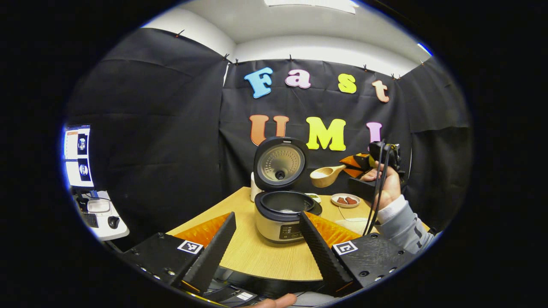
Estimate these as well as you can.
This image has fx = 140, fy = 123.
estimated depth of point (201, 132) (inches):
36.2
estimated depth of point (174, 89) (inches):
25.4
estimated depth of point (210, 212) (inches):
21.0
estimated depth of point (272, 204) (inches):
19.6
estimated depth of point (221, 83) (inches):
40.3
